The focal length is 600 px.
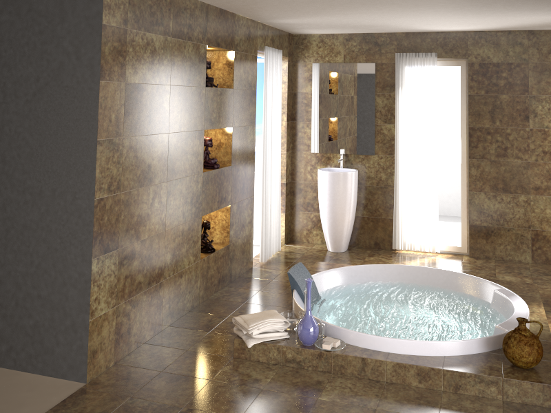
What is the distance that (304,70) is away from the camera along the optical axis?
7083 mm

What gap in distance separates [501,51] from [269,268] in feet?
11.2

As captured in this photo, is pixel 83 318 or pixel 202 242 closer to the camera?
pixel 83 318

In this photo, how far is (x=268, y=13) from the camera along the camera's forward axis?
17.5 ft

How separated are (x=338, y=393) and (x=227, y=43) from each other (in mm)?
3012

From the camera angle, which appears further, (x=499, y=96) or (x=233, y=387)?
(x=499, y=96)

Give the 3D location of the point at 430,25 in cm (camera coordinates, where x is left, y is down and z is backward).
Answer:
(-162, -185, -593)

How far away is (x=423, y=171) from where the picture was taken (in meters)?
6.77

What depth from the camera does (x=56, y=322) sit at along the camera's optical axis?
13.0 feet

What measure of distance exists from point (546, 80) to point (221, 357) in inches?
174

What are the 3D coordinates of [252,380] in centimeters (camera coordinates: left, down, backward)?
(13, 101, -398)

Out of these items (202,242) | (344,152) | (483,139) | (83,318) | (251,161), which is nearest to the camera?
(83,318)

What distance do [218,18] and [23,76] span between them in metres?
1.86

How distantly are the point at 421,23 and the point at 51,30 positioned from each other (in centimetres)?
367

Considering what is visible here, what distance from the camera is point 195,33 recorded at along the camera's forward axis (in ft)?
15.4

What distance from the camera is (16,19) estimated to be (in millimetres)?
3775

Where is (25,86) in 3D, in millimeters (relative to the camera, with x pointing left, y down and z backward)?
(1604, -760, -3814)

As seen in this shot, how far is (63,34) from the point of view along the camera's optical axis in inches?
144

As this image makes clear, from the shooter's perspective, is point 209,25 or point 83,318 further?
point 209,25

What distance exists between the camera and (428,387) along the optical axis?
388cm

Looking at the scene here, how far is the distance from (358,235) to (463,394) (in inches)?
136

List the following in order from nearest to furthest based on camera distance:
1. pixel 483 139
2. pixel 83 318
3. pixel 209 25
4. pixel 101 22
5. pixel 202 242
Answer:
pixel 101 22 → pixel 83 318 → pixel 209 25 → pixel 202 242 → pixel 483 139

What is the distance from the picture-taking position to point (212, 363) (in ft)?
13.8
